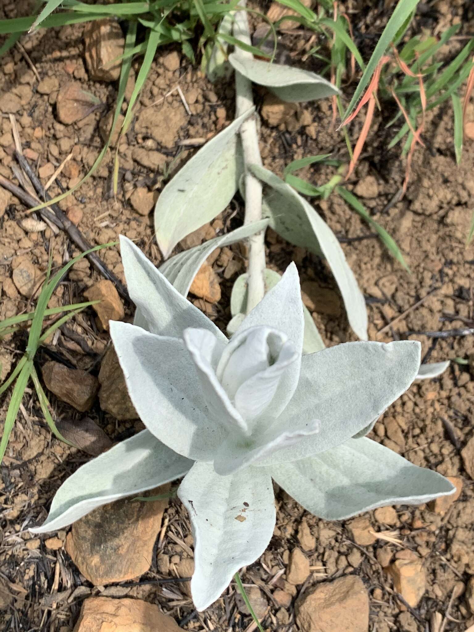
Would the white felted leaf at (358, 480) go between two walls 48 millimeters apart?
yep
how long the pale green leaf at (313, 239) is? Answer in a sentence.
The actual length of the pale green leaf at (313, 239) is close to 71 millimeters.
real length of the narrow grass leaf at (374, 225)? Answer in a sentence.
Taking its longest dimension, the narrow grass leaf at (374, 225) measures about 40 millimeters.
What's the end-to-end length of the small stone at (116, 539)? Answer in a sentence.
The estimate for the length of the small stone at (116, 539) is 38 millimeters.
